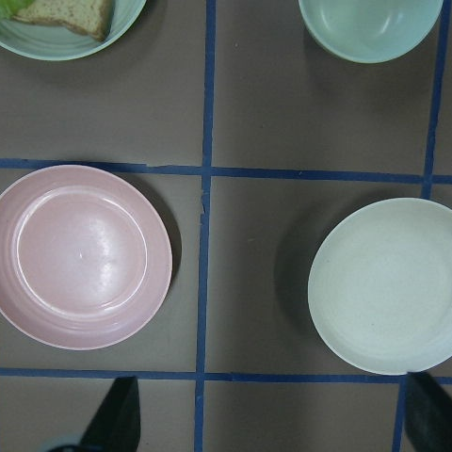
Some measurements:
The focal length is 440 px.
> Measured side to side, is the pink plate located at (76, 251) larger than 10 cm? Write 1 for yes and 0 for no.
1
